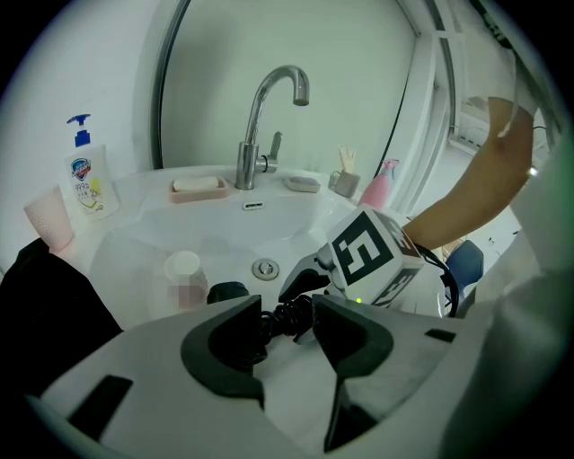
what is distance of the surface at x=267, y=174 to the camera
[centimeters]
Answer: 38.6 cm
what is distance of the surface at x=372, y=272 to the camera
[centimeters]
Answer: 9.5 cm
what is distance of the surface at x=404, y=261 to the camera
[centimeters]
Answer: 7.5 cm
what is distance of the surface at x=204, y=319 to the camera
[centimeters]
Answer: 5.5 cm
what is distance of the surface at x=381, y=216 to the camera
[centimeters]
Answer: 11.1 cm
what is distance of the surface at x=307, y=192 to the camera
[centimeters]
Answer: 39.1 cm
